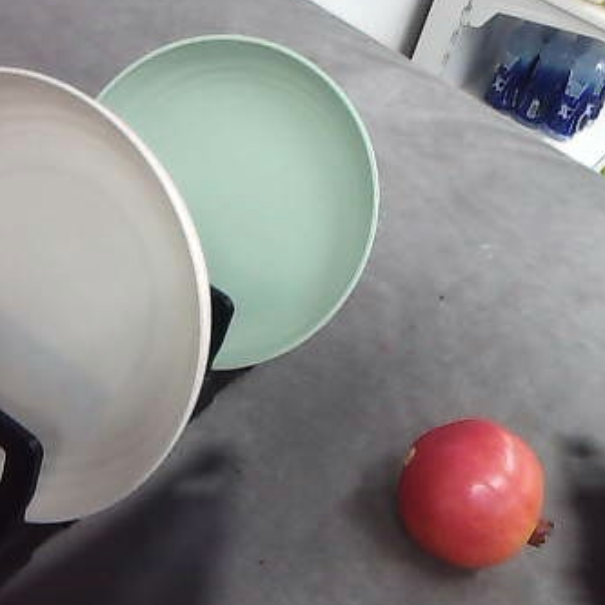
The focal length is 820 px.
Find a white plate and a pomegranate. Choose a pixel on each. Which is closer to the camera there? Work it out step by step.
White plate: pixel (15, 231), depth ≈ 39.4 cm
Pomegranate: pixel (471, 493), depth ≈ 43.6 cm
Comparison: 39.4 < 43.6
Closer: white plate
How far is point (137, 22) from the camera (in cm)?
83.4
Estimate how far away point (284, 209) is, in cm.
51.5
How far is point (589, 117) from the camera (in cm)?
194.0
